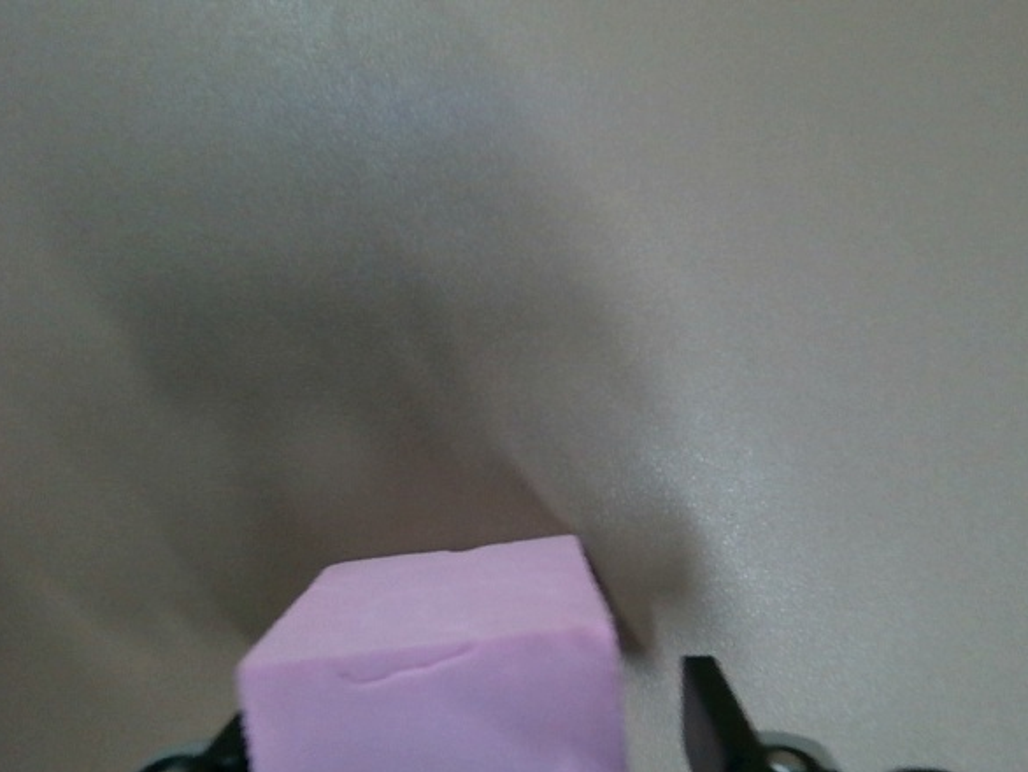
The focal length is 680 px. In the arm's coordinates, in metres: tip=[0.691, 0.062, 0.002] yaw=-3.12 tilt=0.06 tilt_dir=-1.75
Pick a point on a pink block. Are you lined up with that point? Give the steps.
Pink block: pixel (446, 702)
Going straight down, the gripper lands at: (499, 671)
Error right in the image ≈ -0.005 m
Error up in the image ≈ 0.022 m (measured parallel to the ground, though from here the point appears below the landing spot)
Image right, in the arm's axes = (cos(yaw), sin(yaw)) = (cos(-3.12), sin(-3.12)) = (-1.000, -0.022)
Image up, in the arm's axes = (-sin(yaw), cos(yaw)) = (0.022, -1.000)
Move = error right * image right + error up * image up = -0.005 * (-1.000, -0.022) + 0.022 * (0.022, -1.000) = (0.005, -0.022) m
New position = tip + move = (0.691, 0.062) + (0.005, -0.022) = (0.696, 0.040) m
Distance to move = sqrt(0.005^2 + (-0.022)^2) = 0.023 m
Lined up (within 0.02 m)? 0.023 >= 0.02, so no
